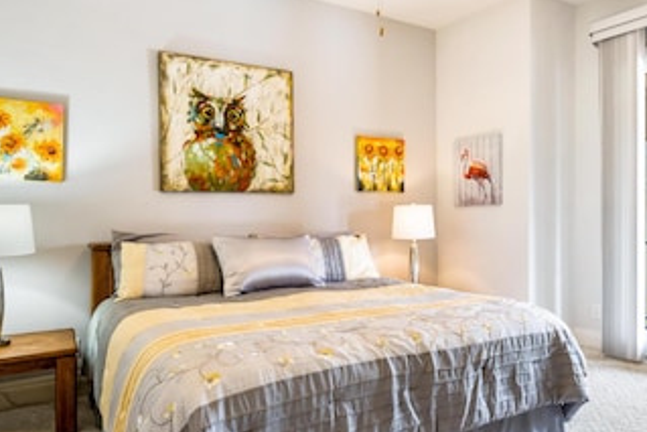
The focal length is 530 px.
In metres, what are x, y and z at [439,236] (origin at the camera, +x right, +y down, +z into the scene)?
(1.12, 0.19, 4.92)

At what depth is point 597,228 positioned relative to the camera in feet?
13.0

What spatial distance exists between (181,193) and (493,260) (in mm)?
2455

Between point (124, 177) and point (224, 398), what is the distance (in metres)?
2.51

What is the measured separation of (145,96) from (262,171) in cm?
93

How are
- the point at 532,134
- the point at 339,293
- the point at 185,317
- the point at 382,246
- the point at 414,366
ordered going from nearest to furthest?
the point at 414,366 < the point at 185,317 < the point at 339,293 < the point at 532,134 < the point at 382,246

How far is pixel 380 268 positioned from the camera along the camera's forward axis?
471 cm

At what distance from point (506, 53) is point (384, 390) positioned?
3.19m

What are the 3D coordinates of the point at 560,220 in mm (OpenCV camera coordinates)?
(1961, 34, 4090)

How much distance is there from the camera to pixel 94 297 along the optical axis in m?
3.74

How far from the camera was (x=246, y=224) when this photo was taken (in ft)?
14.1

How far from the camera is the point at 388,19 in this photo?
4.76 m

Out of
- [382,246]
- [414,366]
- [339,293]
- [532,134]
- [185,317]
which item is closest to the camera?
[414,366]

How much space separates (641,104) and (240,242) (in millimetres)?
3066

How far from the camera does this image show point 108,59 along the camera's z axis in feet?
12.8

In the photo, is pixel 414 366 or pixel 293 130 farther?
pixel 293 130

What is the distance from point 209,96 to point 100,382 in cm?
207

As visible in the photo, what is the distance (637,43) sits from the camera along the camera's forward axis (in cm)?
357

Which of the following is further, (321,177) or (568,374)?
(321,177)

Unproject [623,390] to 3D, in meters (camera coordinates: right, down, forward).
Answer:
(1.91, 1.12, 3.10)

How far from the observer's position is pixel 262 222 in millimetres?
4329

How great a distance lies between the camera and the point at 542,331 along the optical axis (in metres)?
2.38

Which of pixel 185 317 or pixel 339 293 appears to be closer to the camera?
pixel 185 317
